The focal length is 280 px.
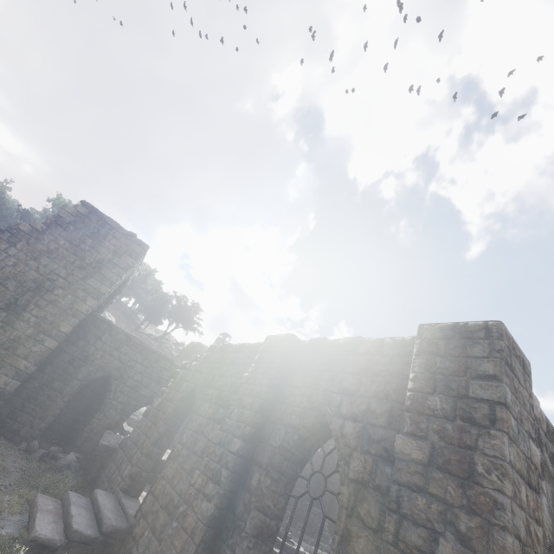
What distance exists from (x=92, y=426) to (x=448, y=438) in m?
16.3

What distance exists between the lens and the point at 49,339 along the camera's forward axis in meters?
13.1

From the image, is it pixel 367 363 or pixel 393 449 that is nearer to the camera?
pixel 393 449

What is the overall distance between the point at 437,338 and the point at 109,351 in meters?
16.1

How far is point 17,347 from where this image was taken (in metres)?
12.5

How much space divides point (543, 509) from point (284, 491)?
4362 millimetres

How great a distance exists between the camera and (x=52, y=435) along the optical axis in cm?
1539

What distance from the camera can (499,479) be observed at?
3.20 metres

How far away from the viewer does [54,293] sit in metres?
13.7

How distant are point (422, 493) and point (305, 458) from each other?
294cm

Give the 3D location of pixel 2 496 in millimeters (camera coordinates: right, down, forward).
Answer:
(-7620, 6084, 7680)

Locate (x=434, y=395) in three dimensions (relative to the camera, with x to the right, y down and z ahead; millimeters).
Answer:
(2435, 1821, 4270)

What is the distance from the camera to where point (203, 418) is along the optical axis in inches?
358

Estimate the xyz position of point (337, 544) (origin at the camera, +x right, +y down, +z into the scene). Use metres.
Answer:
(0.91, 4.03, 4.18)

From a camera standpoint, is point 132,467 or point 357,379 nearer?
point 357,379

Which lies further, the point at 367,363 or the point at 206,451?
the point at 206,451

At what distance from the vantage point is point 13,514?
739cm

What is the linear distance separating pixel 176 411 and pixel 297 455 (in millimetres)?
6910

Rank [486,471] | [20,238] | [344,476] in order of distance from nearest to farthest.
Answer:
1. [486,471]
2. [344,476]
3. [20,238]

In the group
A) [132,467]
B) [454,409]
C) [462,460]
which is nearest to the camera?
[462,460]

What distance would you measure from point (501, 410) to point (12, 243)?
61.7 ft

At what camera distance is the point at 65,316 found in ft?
44.9

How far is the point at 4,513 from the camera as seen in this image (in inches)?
287
